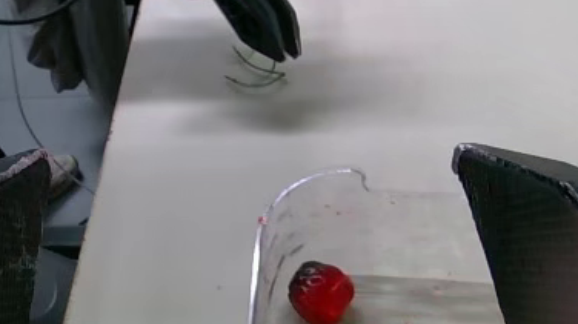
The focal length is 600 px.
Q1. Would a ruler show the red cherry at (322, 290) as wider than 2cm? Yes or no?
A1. Yes

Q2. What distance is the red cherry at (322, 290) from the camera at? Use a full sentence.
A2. The distance between the lens and the red cherry at (322, 290) is 0.294m.

